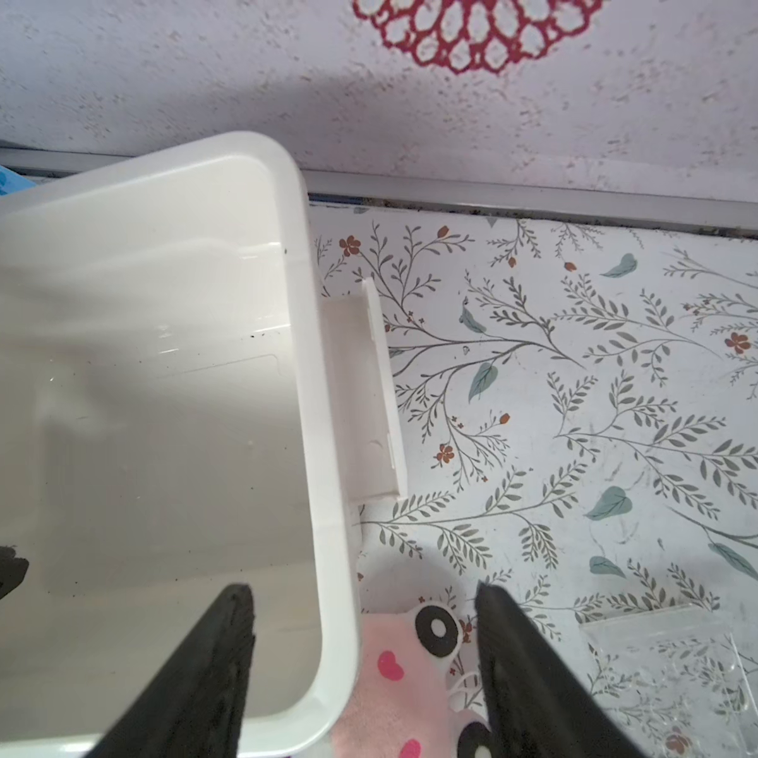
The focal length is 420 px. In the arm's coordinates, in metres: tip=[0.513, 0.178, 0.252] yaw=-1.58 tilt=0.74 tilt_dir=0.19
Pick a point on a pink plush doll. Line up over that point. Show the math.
Pink plush doll: at (400, 719)
Where the gripper would land: (416, 524)
Error right in the picture ≈ -0.006 m
Error up in the picture ≈ -0.083 m
Picture right, in the arm's axes = (cos(yaw), sin(yaw)) = (cos(-1.58), sin(-1.58)) = (-0.009, -1.000)
Picture up, in the arm's axes = (-sin(yaw), cos(yaw)) = (1.000, -0.009)
Move = error right · picture right + error up · picture up = -0.006 · (-0.009, -1.000) + (-0.083) · (1.000, -0.009) = (-0.083, 0.007) m
Goal = tip + move = (0.513, 0.178) + (-0.083, 0.007) = (0.430, 0.185) m
Distance to move = √((-0.083)² + 0.007²) = 0.083 m
Already lined up (within 0.02 m)? 0.083 ≥ 0.02, so no
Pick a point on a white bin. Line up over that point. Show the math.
White bin: at (105, 306)
Where the gripper would land: (416, 524)
Error right in the picture ≈ -0.209 m
Error up in the picture ≈ 0.142 m
Picture right, in the arm's axes = (cos(yaw), sin(yaw)) = (cos(-1.58), sin(-1.58)) = (-0.009, -1.000)
Picture up, in the arm's axes = (-sin(yaw), cos(yaw)) = (1.000, -0.009)
Move = error right · picture right + error up · picture up = -0.209 · (-0.009, -1.000) + 0.142 · (1.000, -0.009) = (0.144, 0.208) m
Goal = tip + move = (0.513, 0.178) + (0.144, 0.208) = (0.657, 0.386) m
Distance to move = √(0.144² + 0.208²) = 0.253 m
Already lined up (within 0.02 m)? 0.253 ≥ 0.02, so no
